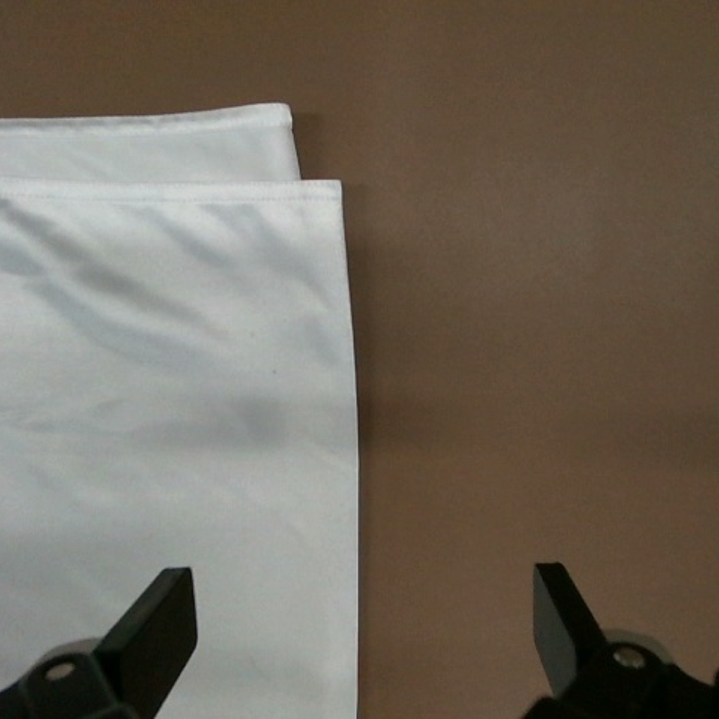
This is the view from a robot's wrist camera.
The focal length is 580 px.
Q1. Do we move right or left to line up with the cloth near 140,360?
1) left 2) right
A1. 1) left

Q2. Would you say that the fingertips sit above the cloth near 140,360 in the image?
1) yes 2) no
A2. 2) no

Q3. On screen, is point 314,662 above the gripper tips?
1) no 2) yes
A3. 1) no

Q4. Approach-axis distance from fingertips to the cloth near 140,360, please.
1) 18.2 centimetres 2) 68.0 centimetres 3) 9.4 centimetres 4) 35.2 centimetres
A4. 1) 18.2 centimetres

